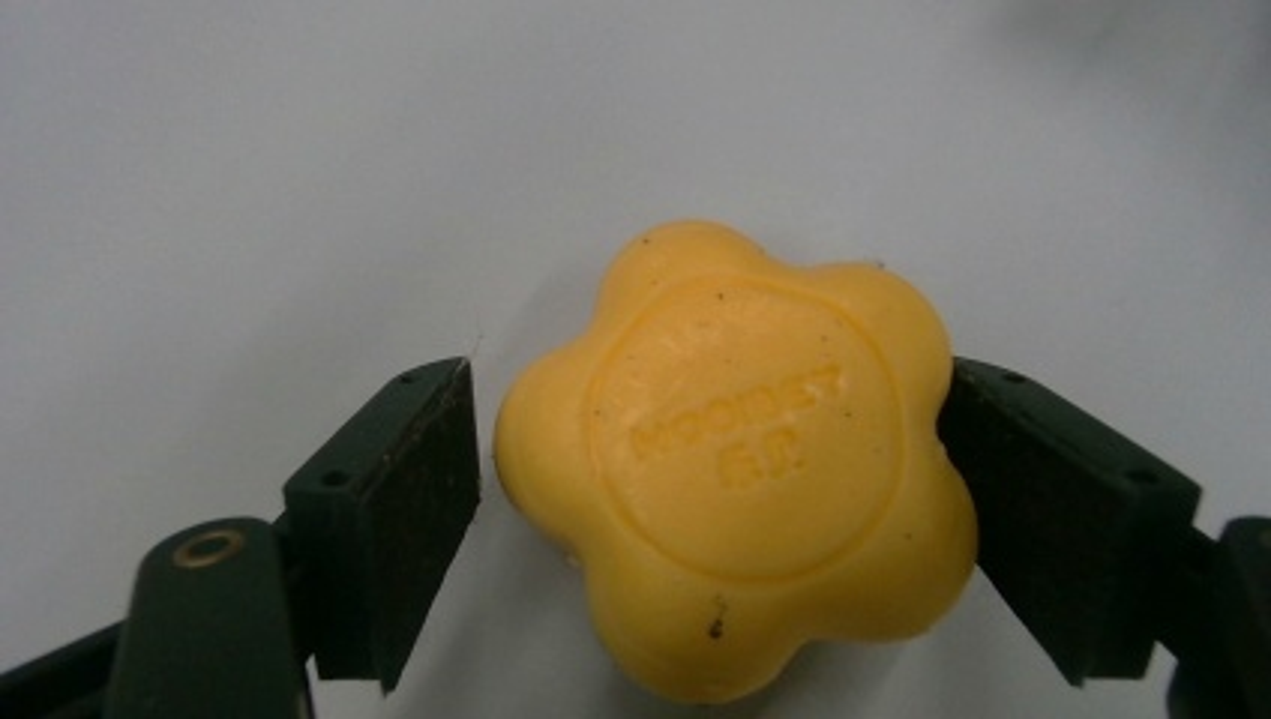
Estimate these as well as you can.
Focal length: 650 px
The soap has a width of 5.9 cm.
